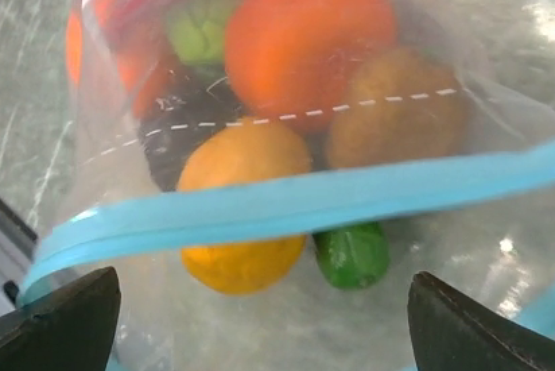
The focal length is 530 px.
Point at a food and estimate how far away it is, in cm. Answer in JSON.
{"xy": [398, 119], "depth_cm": 20.4}
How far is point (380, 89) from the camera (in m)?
0.20
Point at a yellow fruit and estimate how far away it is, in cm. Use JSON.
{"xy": [243, 271], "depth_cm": 23.1}
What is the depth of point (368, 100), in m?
0.20
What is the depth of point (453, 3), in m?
0.23
